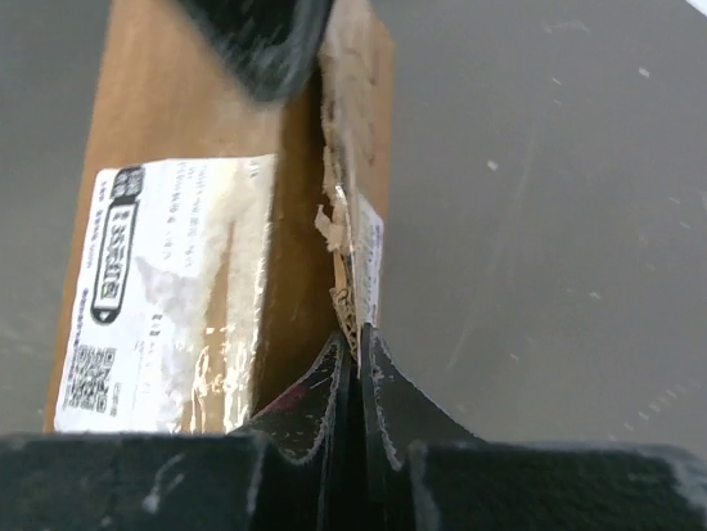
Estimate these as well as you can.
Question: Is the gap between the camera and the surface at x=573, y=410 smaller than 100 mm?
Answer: no

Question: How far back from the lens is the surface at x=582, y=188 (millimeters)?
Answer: ~362 mm

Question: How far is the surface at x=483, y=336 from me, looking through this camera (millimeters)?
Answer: ~308 mm

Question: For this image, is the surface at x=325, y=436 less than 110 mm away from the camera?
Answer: yes

